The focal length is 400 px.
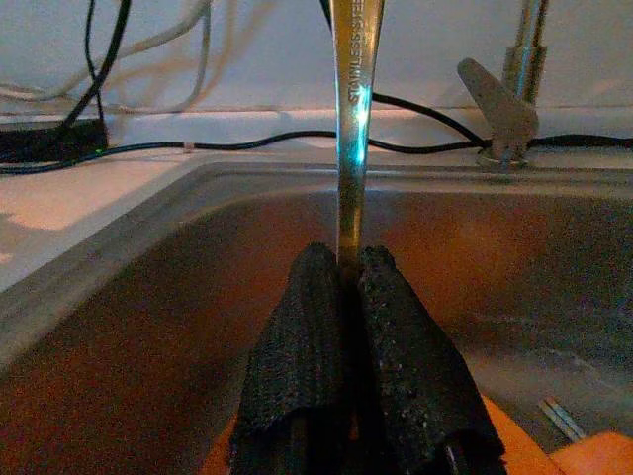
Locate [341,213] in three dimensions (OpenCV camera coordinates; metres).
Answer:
(0.006, -0.005, 0.089)

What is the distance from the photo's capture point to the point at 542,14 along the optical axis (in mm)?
276

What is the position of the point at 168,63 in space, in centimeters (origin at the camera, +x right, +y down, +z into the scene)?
(-14.3, -17.0, 38.5)

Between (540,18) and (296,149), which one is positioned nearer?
(540,18)

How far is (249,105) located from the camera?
1.296ft

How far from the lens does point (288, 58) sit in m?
0.37

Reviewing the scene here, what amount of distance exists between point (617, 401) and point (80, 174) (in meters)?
0.50

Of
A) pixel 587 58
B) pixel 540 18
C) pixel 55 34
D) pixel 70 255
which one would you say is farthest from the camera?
pixel 55 34

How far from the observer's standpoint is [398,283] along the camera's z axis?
0.259ft

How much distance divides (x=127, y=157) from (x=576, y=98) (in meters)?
0.43

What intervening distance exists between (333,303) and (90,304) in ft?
0.54

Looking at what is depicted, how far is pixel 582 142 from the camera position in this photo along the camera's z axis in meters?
0.35

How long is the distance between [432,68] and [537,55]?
9.1 centimetres

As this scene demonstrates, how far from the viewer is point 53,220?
27.0 centimetres

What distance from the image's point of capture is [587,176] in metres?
0.30

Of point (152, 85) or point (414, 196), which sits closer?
point (414, 196)

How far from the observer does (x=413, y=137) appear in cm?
36.5

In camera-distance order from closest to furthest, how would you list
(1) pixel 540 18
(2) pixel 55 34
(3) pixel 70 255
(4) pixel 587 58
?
(3) pixel 70 255
(1) pixel 540 18
(4) pixel 587 58
(2) pixel 55 34

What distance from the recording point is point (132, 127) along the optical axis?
41.3 centimetres

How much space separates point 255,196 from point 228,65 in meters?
0.16

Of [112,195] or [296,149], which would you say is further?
[296,149]

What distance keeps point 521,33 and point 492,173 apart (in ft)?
0.36

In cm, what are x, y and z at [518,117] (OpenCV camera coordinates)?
(14.5, -8.4, 27.5)
